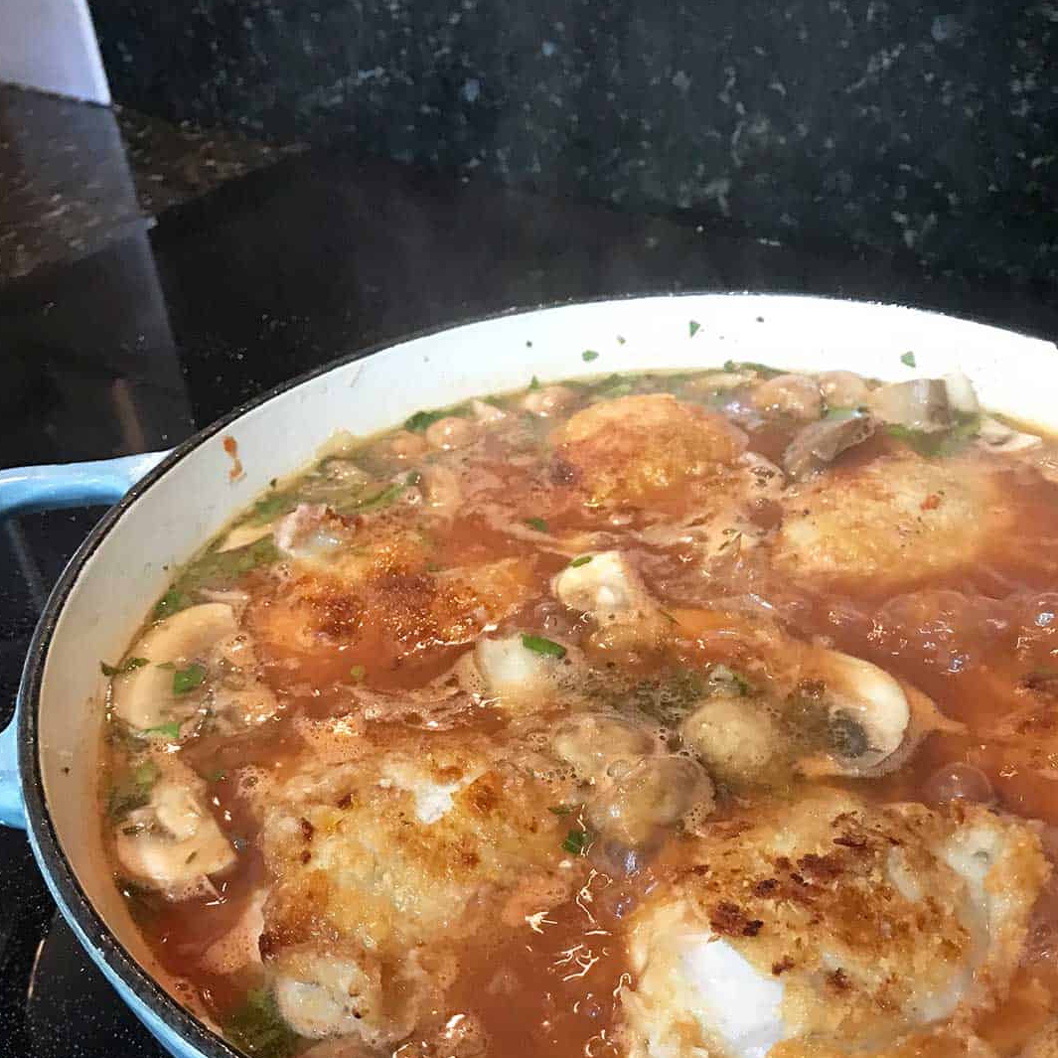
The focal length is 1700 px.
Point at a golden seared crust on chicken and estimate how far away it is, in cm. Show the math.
Pixel: (825, 940)
Endpoints: (631, 1015), (1041, 856)
Size in pixels = √((1041 − 631)² + (1015 − 856)²) = 440 px
True size ≈ 9.8 cm
Distance = focal length × true size ÷ size in pixels = 1700 × 9.8 ÷ 440 = 37.9 cm
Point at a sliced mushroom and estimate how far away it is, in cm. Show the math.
Pixel: (867, 718)
Endpoints: (811, 670), (907, 757)
Size in pixels = √((907 − 811)² + (757 − 670)²) = 130 px
True size ≈ 3.5 cm
Distance = focal length × true size ÷ size in pixels = 1700 × 3.5 ÷ 130 = 45.8 cm
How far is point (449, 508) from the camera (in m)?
0.547
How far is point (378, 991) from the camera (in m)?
0.387
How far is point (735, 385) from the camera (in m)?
0.601
